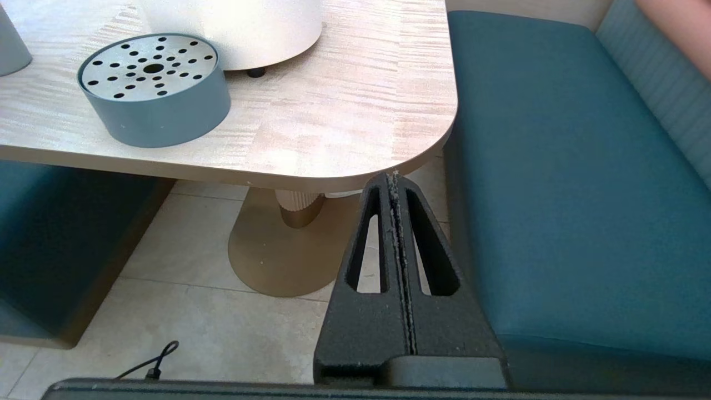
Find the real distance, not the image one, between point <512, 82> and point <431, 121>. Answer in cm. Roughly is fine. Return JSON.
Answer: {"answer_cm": 65}
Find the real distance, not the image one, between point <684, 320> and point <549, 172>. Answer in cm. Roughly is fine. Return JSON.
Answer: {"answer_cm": 31}
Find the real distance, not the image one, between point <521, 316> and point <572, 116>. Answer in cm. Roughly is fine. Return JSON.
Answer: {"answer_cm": 51}
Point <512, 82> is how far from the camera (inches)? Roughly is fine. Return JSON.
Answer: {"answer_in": 35}
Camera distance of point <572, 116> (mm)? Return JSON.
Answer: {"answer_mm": 789}
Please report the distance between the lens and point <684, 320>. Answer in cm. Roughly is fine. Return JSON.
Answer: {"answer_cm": 51}
